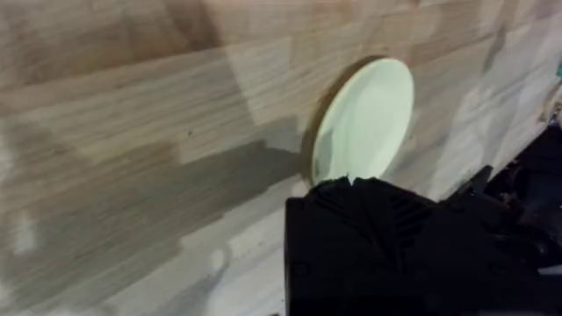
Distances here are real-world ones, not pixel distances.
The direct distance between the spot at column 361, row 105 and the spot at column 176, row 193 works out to 142 mm.
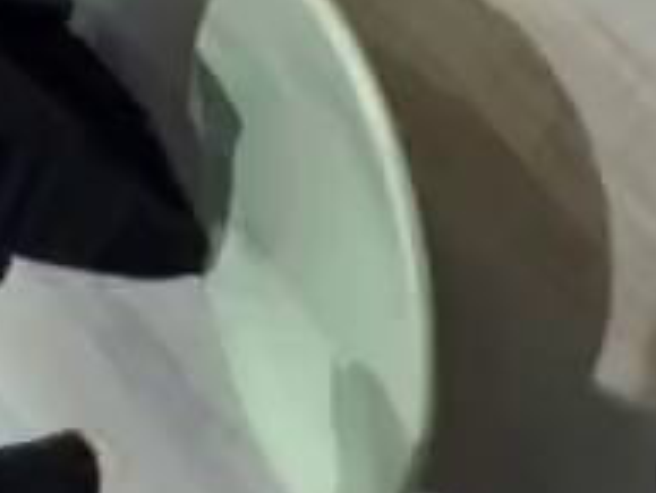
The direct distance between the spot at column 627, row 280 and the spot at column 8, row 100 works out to 123 mm.
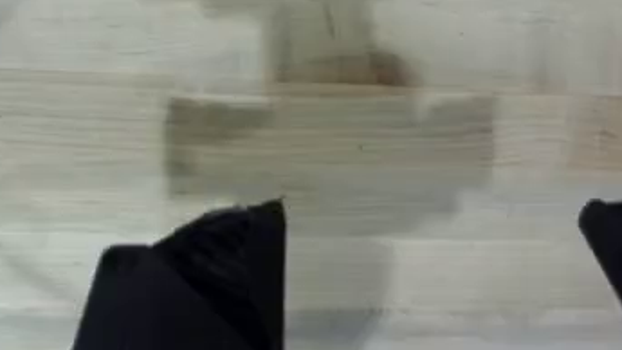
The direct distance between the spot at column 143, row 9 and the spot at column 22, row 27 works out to 65 mm.
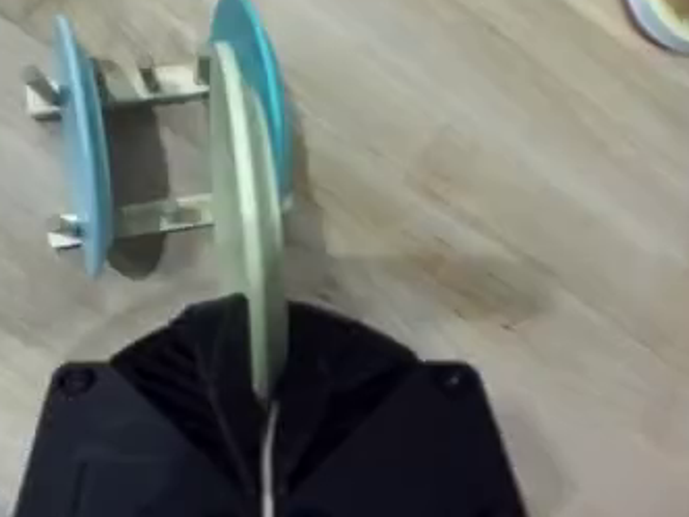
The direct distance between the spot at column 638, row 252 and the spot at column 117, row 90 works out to 303 mm.
